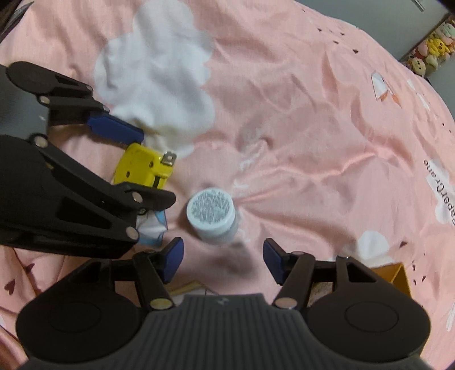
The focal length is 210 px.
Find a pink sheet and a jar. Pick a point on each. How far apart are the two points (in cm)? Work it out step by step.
Pink sheet: pixel (313, 128), depth ~ 20.5 cm
Jar: pixel (212, 213), depth ~ 17.3 cm
Difference in the image plane ~ 13.4 cm
Depth difference = 20.5 - 17.3 = 3.2 cm
Total distance = sqrt(difference in the image plane**2 + depth difference**2) = sqrt(13.4**2 + 3.2**2) = 13.8 cm
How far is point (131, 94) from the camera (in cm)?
16.2
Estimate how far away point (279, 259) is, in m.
0.099
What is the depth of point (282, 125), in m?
0.200
